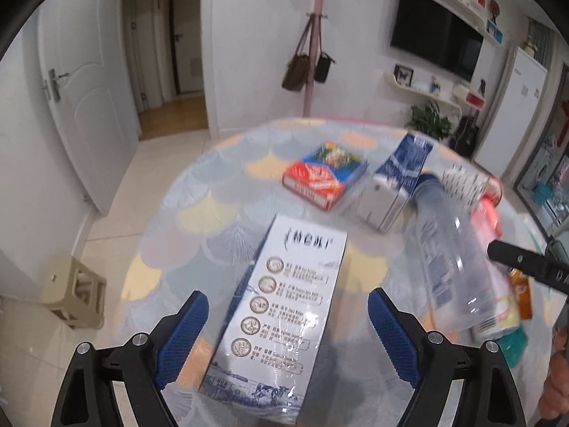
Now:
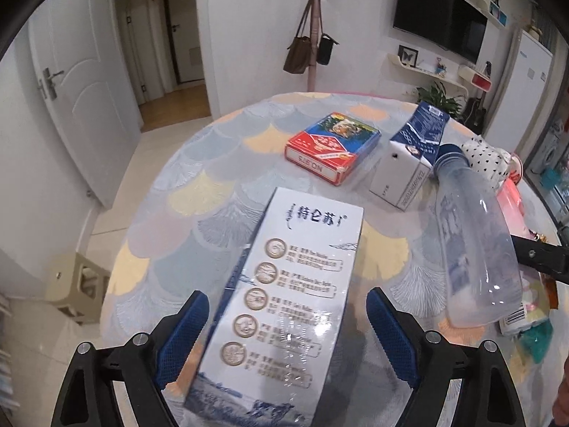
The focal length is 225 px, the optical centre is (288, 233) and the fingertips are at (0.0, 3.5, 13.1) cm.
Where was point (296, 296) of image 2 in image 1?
[291, 303]
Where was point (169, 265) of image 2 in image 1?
[180, 275]
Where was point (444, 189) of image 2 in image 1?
[423, 214]
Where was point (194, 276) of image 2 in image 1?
[203, 285]
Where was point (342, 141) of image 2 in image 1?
[333, 170]
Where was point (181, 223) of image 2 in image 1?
[191, 239]
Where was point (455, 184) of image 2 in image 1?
[432, 210]
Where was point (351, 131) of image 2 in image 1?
[342, 162]
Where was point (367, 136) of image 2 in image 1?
[355, 166]
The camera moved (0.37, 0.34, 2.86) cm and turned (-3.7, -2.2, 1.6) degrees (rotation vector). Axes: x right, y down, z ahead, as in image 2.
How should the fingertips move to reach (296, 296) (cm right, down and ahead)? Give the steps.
Same point in image 1: (291, 303)
Lens distortion: small
With the camera's turn undone = (291, 303) rotated by (3.7, 2.2, -1.6) degrees = (301, 287)
Shift in y = 287 - 296 = -9 px, too small to triangulate
Depth ≈ 9.9 cm
Right of the camera = (x - centre x) * depth / focal length = (296 - 288) * 9.9 / 225 = 0.4 cm
Down from the camera = (y - centre y) * depth / focal length = (296 - 233) * 9.9 / 225 = 2.8 cm
Offset = (right, down, depth) - fingertips = (0.4, 2.8, 9.9) - (0.0, 3.5, 13.1) = (0.4, -0.7, -3.2) cm
Between the fingers? maybe
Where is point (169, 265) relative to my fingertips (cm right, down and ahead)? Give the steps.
Same point in image 1: (180, 275)
Lens distortion: too large to triangulate
Depth ≈ 14.0 cm
Right of the camera ≈ -8.3 cm
Down from the camera ≈ 2.3 cm
Offset = (right, down, depth) - fingertips = (-8.3, 2.3, 14.0) - (0.0, 3.5, 13.1) = (-8.3, -1.2, 0.9) cm
Between the fingers? no
